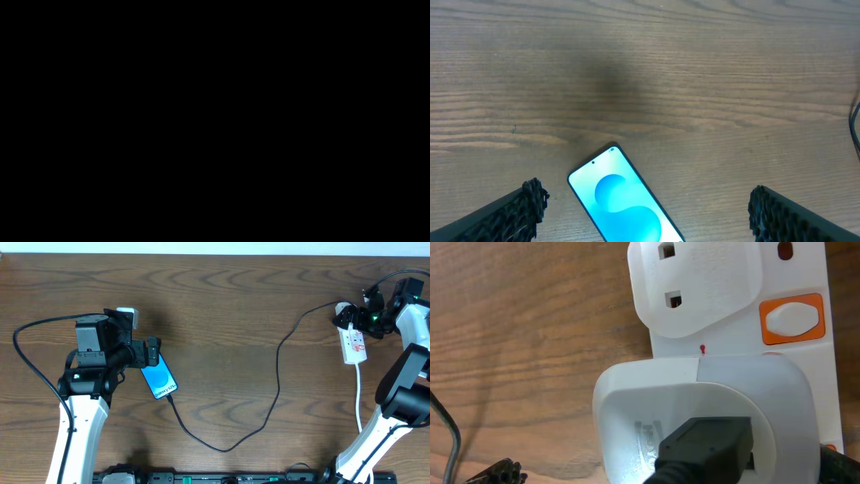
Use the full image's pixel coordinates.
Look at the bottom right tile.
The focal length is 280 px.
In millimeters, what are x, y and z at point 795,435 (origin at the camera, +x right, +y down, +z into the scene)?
(37, 18, 68)

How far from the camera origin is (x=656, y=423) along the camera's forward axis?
3.14 inches

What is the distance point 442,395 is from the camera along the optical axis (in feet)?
0.69

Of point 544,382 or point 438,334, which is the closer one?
point 544,382

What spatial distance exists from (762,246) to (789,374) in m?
0.05

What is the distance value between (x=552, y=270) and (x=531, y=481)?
0.448 ft

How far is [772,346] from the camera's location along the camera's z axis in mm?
97

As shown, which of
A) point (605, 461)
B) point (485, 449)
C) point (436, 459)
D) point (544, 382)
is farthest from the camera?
point (436, 459)

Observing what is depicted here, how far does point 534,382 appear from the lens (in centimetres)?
17.4

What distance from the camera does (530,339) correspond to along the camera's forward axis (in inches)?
6.77

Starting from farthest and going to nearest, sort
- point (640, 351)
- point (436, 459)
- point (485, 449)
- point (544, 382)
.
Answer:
point (436, 459) > point (485, 449) > point (544, 382) > point (640, 351)

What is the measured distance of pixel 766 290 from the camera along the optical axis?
0.10m

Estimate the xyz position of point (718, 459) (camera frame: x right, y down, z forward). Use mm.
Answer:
(13, 16, 47)

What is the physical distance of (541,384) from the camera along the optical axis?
172 mm

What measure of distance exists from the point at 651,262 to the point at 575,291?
0.212 feet

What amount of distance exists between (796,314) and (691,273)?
0.04m

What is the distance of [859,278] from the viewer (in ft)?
0.35

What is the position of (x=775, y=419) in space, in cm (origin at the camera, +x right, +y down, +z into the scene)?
(3.2, 1.4, 6.8)

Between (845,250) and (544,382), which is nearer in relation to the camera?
(845,250)

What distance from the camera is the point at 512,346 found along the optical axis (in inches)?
7.00

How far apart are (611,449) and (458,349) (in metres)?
0.17

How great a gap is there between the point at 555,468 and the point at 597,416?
0.11 meters

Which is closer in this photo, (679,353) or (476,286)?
(679,353)
